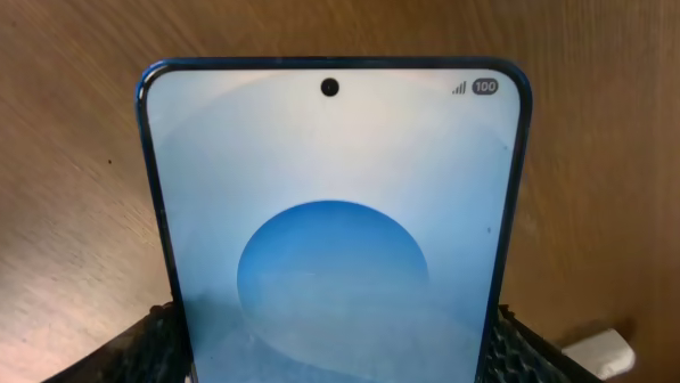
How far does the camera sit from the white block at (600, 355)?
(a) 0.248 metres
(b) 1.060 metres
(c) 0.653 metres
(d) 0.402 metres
d
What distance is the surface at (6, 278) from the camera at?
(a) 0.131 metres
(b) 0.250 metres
b
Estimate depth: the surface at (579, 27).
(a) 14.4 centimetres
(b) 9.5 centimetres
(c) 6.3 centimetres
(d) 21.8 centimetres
d
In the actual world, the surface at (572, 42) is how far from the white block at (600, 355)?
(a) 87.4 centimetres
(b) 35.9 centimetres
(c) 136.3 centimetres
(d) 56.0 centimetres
b
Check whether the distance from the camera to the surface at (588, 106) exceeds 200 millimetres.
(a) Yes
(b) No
a
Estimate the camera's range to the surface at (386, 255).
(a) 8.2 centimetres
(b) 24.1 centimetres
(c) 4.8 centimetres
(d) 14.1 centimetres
a
